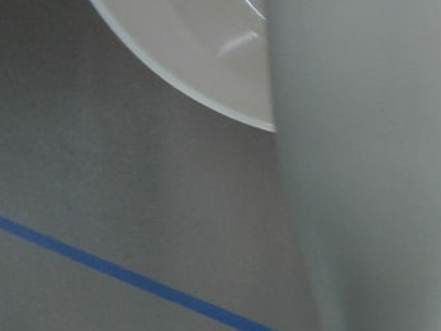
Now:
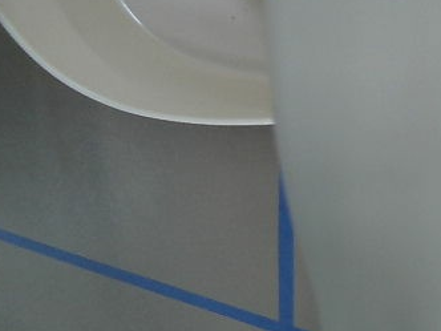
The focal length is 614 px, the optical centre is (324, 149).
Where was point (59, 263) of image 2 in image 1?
[90, 271]
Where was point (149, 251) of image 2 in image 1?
[208, 271]
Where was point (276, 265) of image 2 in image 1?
hidden
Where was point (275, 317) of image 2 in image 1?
out of view
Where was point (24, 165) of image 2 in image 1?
[58, 155]
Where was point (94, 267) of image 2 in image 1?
[135, 280]
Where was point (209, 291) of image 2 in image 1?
[279, 324]
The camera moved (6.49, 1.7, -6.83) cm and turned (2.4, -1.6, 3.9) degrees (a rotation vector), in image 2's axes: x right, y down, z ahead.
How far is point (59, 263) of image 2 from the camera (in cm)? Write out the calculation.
Match in image 1: (90, 271)
Lens distortion: small
Without the rotation = (90, 271) rotated by (-2.4, 1.6, -3.9) degrees = (117, 312)
Parallax in x = 117 - 59 = 58 px
Pixels from centre = 117 - 324 = -207 px
Depth = (focal length · move right - pixels from centre · move ahead) / parallax = (614 · 6.49 - (-207) · (-6.83)) / 58 = (3984.86 - 1413.81) / 58 = 2571.05 / 58 = 44.3 cm
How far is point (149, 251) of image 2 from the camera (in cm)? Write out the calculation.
Match in image 1: (208, 271)
Lens distortion: small
Without the rotation = (208, 271) rotated by (-2.4, 1.6, -3.9) degrees = (234, 304)
Parallax in x = 234 - 149 = 85 px
Pixels from centre = 234 - 324 = -90 px
Depth = (focal length · move right - pixels from centre · move ahead) / parallax = (614 · 6.49 - (-90) · (-6.83)) / 85 = (3984.86 - 614.7) / 85 = 3370.16 / 85 = 39.6 cm
